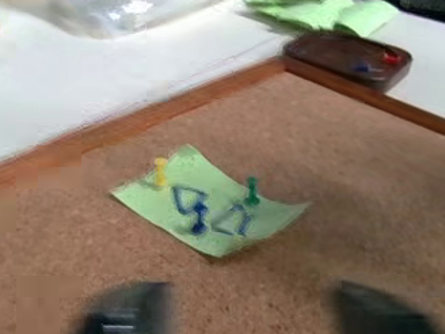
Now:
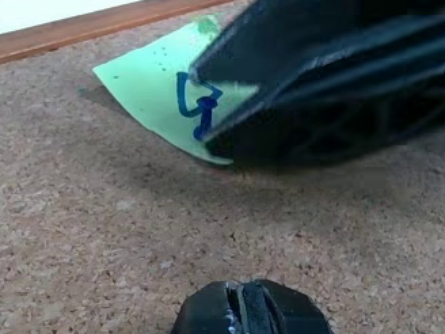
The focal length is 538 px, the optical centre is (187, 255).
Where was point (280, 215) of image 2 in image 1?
[257, 290]
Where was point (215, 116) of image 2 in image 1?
[205, 216]
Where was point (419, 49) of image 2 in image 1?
moved
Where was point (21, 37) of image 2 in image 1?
[51, 151]
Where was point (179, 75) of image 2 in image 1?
[177, 183]
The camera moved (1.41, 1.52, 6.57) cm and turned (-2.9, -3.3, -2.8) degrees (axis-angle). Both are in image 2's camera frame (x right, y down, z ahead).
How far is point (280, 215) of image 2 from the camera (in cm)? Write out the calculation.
Match in image 1: (257, 290)
Lens distortion: small
With the camera's turn undone = (257, 290) rotated by (2.9, 3.3, 2.8) degrees = (287, 267)
Disparity in y = 267 - 215 = 52 px
Pixels from centre = 267 - 255 = 12 px
Depth = (focal length · move down - pixels from centre · move ahead) / disparity = (538 · 1.52 - 12 · 6.57) / 52 = (817.76 - 78.84) / 52 = 738.92 / 52 = 14.2 cm
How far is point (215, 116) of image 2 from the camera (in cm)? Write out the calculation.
Match in image 1: (205, 216)
Lens distortion: small
With the camera's turn undone = (205, 216) rotated by (2.9, 3.3, 2.8) degrees = (239, 190)
Disparity in y = 190 - 116 = 74 px
Pixels from centre = 190 - 255 = -65 px
Depth = (focal length · move down - pixels from centre · move ahead) / disparity = (538 · 1.52 - (-65) · 6.57) / 74 = (817.76 - (-427.05)) / 74 = 1244.81 / 74 = 16.8 cm
